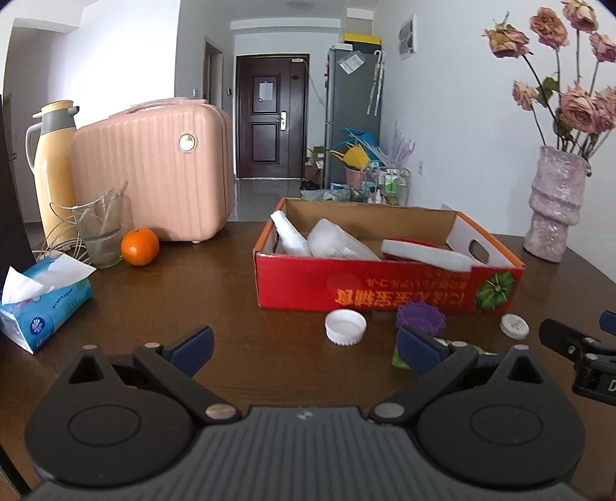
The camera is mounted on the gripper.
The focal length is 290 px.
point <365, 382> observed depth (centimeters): 23.2
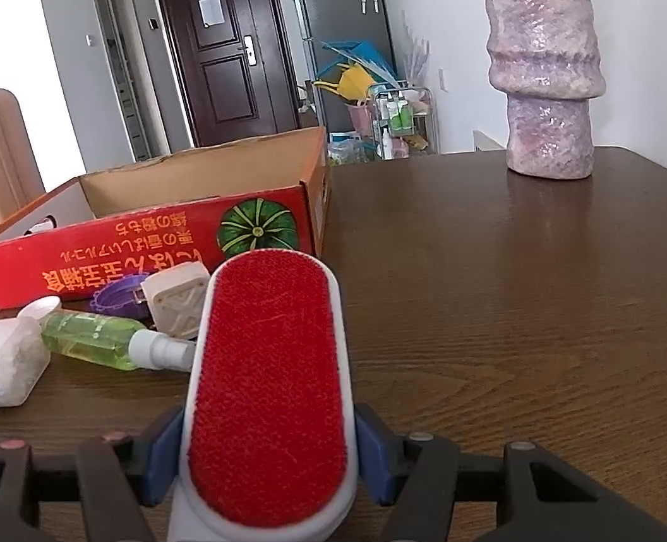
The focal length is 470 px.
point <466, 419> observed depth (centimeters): 20.5
